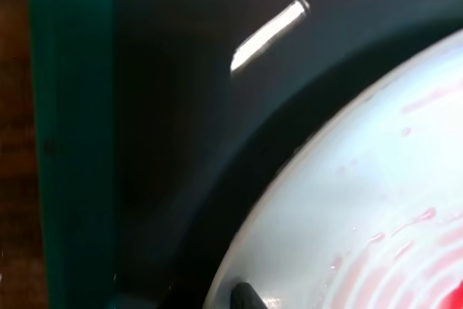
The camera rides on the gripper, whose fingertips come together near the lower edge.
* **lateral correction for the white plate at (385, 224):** right
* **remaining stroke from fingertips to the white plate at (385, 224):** 1.2 cm
